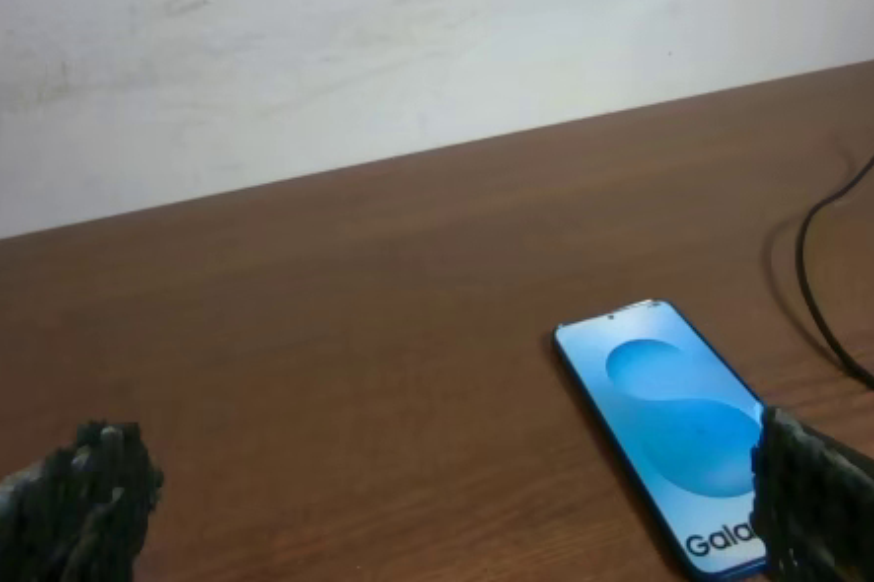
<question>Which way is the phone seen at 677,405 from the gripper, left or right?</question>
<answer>For the phone seen at 677,405, it's right.</answer>
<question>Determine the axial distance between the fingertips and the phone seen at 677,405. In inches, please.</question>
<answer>That'd be 6.8 inches.</answer>
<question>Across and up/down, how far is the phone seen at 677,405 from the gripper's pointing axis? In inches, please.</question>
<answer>Move 4.3 inches to the right and 5.7 inches down.</answer>
